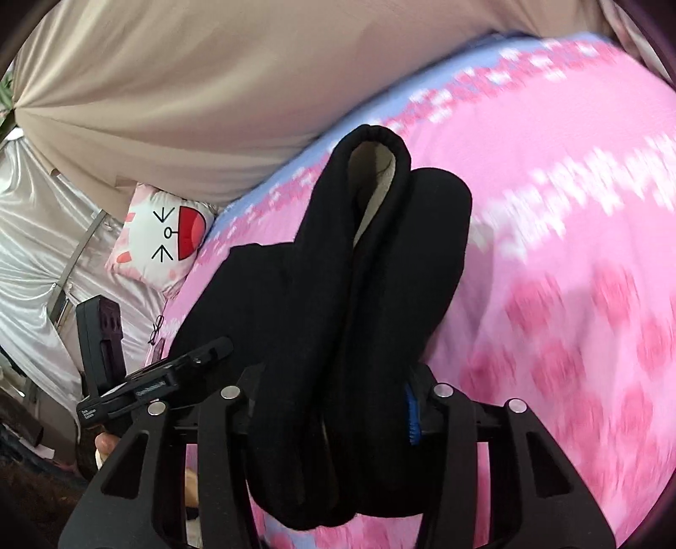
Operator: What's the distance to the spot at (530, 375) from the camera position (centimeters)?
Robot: 8.7 centimeters
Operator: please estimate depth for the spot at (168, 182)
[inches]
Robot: 26.0 inches
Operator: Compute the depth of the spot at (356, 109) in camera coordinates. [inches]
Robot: 17.0 inches
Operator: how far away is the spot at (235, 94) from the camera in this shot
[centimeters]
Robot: 35.0 centimeters
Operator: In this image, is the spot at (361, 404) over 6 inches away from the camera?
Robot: no
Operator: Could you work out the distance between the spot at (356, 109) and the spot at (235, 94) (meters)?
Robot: 0.229 meters
